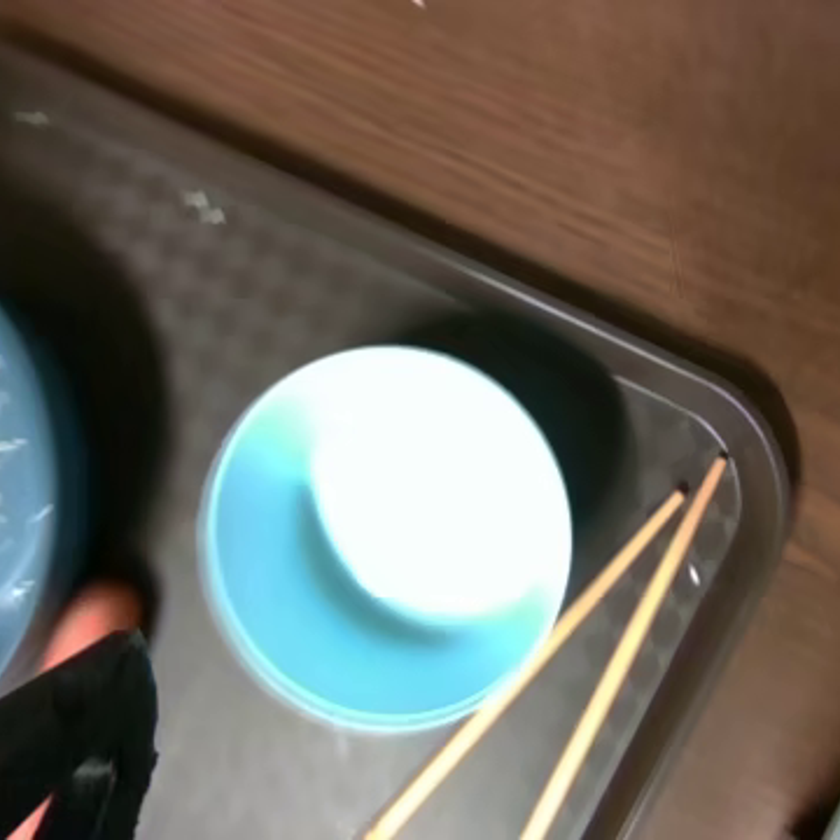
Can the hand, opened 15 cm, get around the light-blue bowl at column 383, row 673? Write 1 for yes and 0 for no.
1
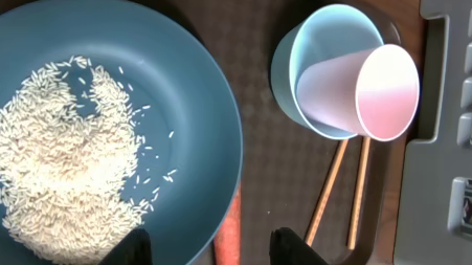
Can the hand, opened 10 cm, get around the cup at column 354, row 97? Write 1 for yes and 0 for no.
1
